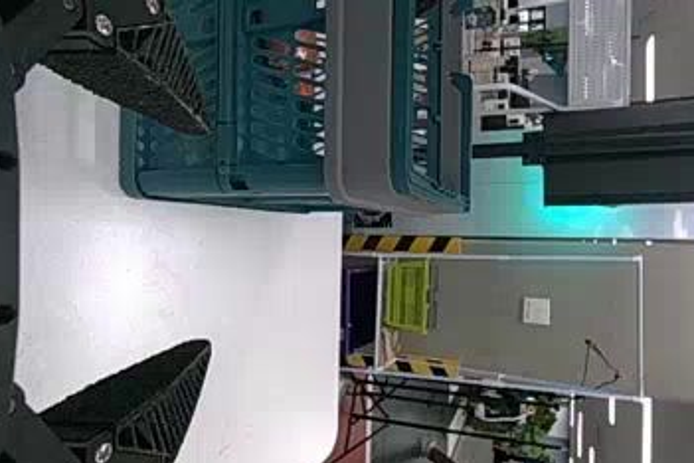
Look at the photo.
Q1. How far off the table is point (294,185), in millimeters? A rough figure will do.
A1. 157 millimetres.

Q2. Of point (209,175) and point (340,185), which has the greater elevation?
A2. Point (340,185).

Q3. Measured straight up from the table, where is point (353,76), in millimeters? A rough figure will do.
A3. 204 millimetres.

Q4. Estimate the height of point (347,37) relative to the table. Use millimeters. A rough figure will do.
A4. 199 millimetres.

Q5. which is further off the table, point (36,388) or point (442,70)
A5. Point (442,70).

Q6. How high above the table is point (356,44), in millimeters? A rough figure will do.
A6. 206 millimetres.

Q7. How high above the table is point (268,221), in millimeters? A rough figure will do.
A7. 0 millimetres.

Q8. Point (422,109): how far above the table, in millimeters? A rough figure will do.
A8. 178 millimetres.

